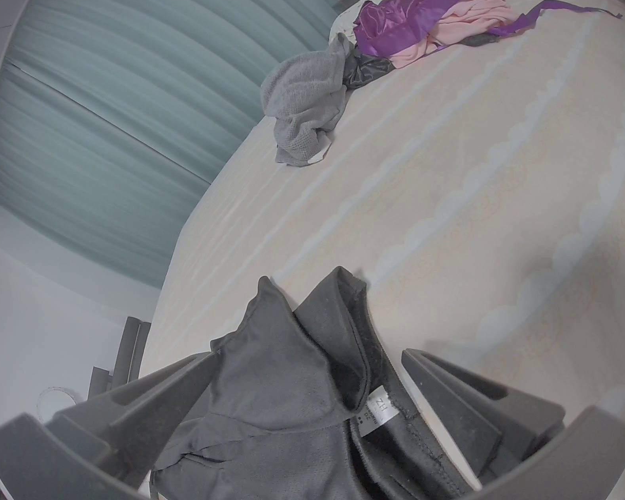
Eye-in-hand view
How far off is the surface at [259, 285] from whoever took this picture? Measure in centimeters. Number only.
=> 23.5
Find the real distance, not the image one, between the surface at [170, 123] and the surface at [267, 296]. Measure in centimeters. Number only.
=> 155.9
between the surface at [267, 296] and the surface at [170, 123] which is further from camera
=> surface at [170, 123]
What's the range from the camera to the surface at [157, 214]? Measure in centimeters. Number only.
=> 151.3
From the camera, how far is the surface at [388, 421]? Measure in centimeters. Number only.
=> 9.2
